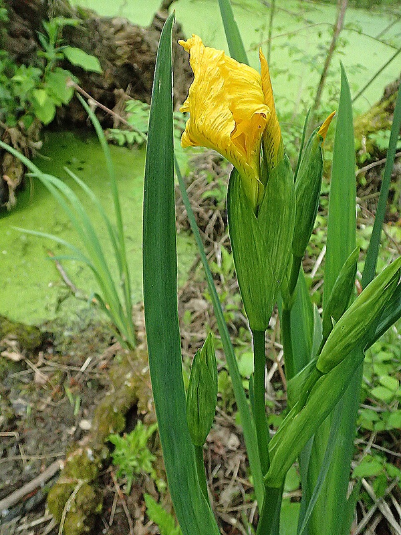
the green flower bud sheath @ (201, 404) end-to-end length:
8.6 cm
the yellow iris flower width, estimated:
4.5 cm
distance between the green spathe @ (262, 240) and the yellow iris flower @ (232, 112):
6.3 cm
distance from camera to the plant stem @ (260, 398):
31.9 cm
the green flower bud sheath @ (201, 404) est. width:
1.5 cm
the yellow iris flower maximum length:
8.1 cm
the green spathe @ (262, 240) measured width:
3.0 cm
